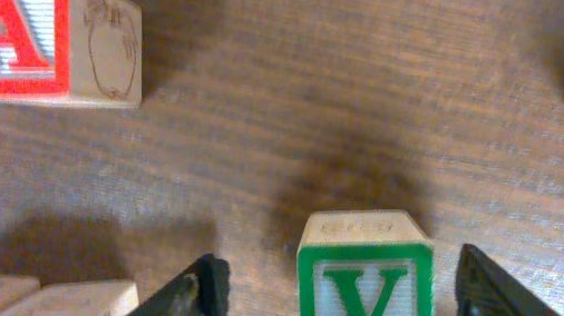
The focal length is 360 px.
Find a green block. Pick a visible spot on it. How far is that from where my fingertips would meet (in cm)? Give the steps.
Where the fingertips would meet: at (325, 273), depth: about 9.5 cm
Green block: at (365, 259), depth: about 7.9 cm
Ahead = object depth - fingertip depth = 7.9 - 9.5 = -1.6 cm
Right of the fingertips: about 0.9 cm
Down from the fingertips: about -0.9 cm
Distance = sqrt(ahead^2 + right^2 + down^2) = sqrt((-1.6)^2 + 0.9^2 + (-0.9)^2) = 2.0 cm
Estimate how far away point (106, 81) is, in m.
0.09
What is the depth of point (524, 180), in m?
0.11
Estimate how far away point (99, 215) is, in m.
0.11
